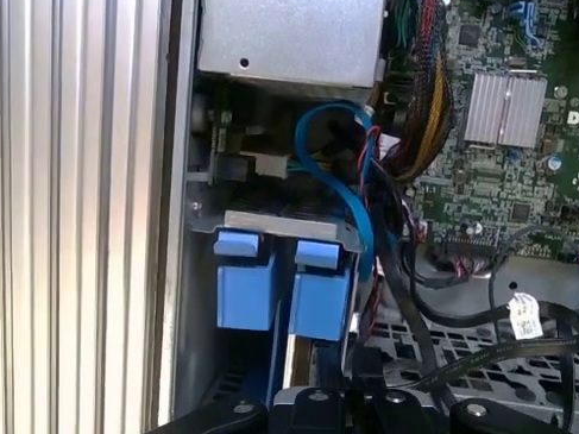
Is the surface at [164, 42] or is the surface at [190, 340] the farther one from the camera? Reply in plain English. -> Measured from the camera, the farther of the surface at [164, 42] and the surface at [190, 340] is the surface at [164, 42].
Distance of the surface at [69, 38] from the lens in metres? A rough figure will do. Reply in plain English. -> Looking through the camera, the surface at [69, 38] is about 0.34 meters away.
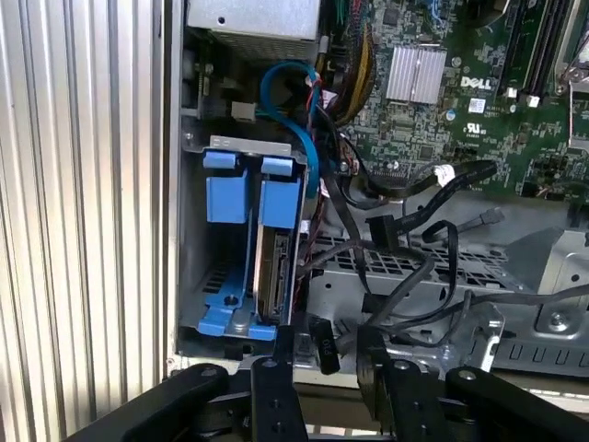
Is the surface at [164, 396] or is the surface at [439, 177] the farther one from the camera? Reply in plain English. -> Measured from the camera, the farther of the surface at [164, 396] and the surface at [439, 177] is the surface at [439, 177].
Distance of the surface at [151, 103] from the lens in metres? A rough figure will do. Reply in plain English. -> Looking through the camera, the surface at [151, 103] is about 0.34 meters away.
